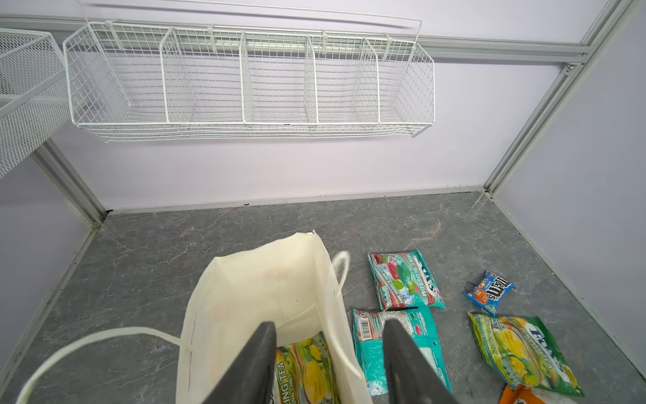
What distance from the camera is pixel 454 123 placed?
0.646 meters

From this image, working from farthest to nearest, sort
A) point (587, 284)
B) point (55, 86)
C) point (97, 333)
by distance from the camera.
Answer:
1. point (587, 284)
2. point (97, 333)
3. point (55, 86)

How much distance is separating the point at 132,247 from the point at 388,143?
682 millimetres

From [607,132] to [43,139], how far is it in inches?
42.54

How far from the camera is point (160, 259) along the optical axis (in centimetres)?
54.2

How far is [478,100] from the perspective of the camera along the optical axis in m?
0.609

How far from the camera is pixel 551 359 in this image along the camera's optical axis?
0.426m

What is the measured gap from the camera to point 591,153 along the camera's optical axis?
568mm

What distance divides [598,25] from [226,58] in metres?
0.809

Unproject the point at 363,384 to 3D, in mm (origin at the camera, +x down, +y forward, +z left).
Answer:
(73, 102, -17)

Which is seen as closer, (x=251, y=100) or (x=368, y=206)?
(x=251, y=100)

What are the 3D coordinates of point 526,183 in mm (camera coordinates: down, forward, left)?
(-54, 722, -626)

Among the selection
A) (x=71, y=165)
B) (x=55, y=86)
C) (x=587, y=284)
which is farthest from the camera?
(x=587, y=284)

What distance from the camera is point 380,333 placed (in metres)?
0.438

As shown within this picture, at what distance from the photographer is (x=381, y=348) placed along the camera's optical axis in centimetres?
42.3

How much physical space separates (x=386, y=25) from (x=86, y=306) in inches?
30.47

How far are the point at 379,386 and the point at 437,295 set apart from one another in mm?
213

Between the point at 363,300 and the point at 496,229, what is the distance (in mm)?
462

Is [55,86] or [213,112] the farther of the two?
[213,112]

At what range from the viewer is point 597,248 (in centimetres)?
56.7

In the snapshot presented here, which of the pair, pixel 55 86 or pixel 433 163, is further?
pixel 433 163

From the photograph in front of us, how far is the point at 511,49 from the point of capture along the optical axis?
504 millimetres

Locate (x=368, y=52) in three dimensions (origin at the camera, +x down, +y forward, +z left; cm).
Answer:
(-27.9, 47.0, -9.1)
